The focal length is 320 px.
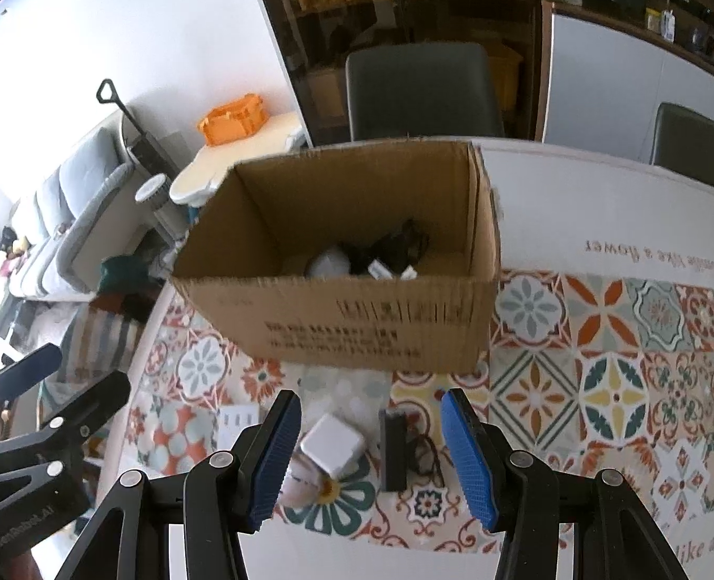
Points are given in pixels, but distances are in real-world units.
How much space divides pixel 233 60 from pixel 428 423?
163.2 centimetres

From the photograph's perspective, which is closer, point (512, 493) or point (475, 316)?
point (512, 493)

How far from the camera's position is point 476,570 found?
0.175m

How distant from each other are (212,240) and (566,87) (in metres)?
1.001

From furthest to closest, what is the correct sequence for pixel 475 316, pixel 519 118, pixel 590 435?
pixel 519 118 > pixel 590 435 > pixel 475 316

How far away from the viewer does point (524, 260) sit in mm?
338

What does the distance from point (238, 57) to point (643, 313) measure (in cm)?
166.9

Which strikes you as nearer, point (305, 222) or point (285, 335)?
point (285, 335)

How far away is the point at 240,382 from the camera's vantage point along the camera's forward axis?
1.070 ft

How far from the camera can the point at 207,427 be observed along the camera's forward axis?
0.991ft

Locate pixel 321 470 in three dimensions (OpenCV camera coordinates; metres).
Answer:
(-0.031, 0.149, 0.237)

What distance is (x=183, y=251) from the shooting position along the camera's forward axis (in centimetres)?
23.5

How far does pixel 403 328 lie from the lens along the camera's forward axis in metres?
0.211

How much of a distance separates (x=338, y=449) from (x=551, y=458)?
0.186 metres

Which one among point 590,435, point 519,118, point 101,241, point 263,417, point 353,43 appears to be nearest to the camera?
point 590,435

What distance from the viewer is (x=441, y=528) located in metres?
0.206

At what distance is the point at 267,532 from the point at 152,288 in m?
0.430

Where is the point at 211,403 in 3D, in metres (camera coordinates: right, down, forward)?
(-0.163, 0.122, 0.319)

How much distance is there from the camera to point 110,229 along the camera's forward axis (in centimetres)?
140.0

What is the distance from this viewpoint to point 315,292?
0.190 meters

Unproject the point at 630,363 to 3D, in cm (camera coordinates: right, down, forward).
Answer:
(27.8, 6.9, 23.8)

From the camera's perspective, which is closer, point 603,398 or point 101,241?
point 603,398

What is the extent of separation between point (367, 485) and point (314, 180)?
0.922 feet
